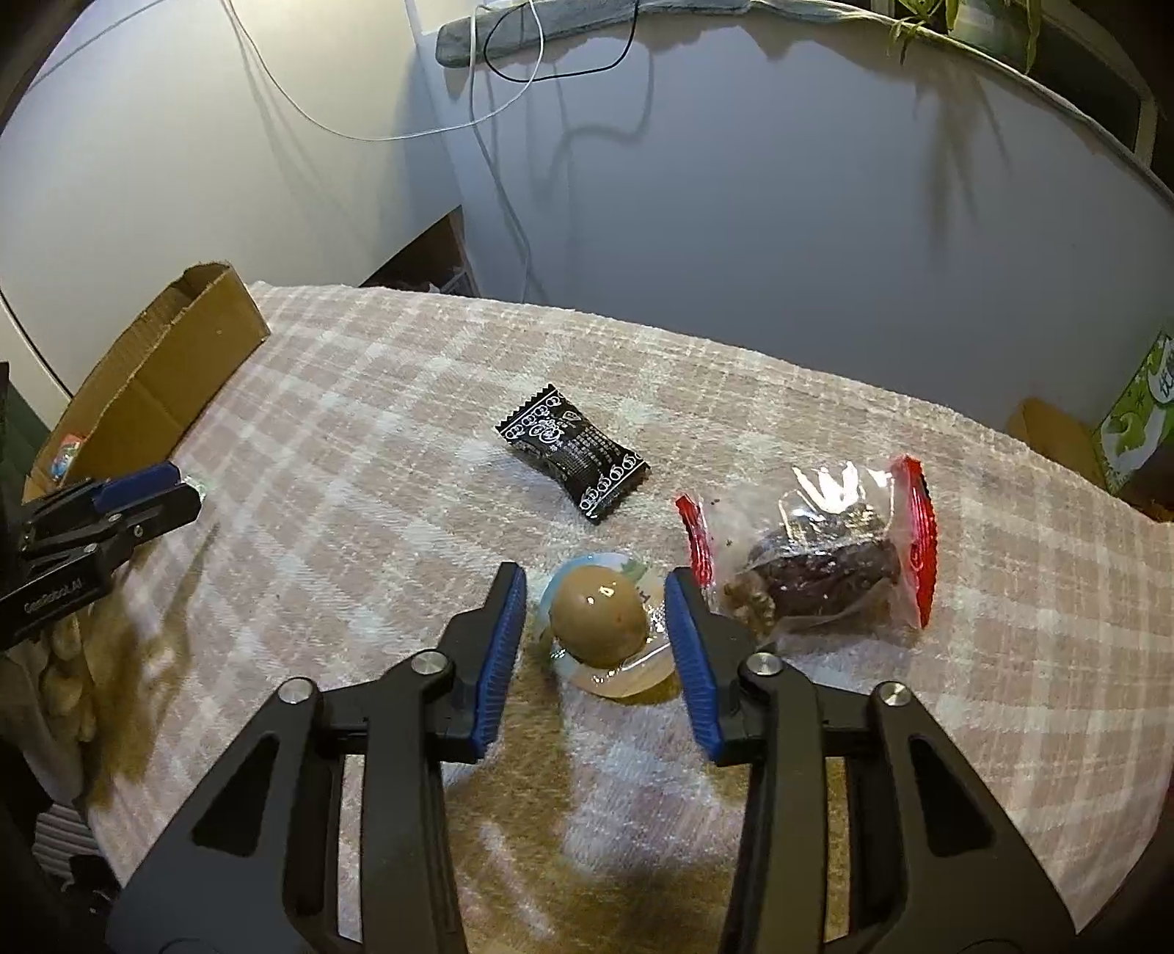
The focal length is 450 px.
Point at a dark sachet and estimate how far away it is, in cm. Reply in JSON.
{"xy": [548, 428], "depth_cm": 16.1}
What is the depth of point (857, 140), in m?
0.342
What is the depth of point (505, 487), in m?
0.161
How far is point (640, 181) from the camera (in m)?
0.517
